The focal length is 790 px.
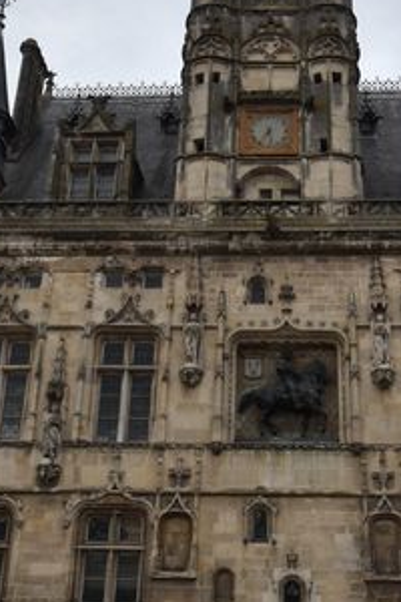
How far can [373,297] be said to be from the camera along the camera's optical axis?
2100cm

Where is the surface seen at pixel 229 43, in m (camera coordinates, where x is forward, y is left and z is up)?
(25.95, -0.98, 8.47)

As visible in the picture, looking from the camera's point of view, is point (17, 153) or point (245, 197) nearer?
point (245, 197)

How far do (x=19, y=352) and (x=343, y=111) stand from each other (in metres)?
12.0

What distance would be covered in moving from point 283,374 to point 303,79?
33.2ft

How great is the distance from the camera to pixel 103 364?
848 inches

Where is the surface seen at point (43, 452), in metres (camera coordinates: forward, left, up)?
(20.29, 3.86, -3.74)

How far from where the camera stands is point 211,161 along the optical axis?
23.8 metres

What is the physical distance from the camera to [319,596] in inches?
729

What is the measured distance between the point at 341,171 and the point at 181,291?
6.07 m

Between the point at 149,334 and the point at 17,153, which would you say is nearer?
the point at 149,334

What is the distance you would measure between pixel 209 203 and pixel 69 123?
6115 mm

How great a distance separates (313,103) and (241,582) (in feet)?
47.0

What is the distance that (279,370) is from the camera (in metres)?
20.9

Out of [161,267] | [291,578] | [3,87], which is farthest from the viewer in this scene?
[3,87]

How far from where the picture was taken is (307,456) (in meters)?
19.7

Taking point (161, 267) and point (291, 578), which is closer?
point (291, 578)

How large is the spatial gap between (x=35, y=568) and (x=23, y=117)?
632 inches

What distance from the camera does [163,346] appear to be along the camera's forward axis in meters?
21.3

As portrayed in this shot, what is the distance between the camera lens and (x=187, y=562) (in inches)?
753

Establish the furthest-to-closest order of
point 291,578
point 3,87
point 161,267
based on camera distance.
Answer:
1. point 3,87
2. point 161,267
3. point 291,578

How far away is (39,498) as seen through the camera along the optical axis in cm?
2008

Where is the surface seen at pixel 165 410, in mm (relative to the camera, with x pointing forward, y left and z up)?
(20535, 858, -2772)
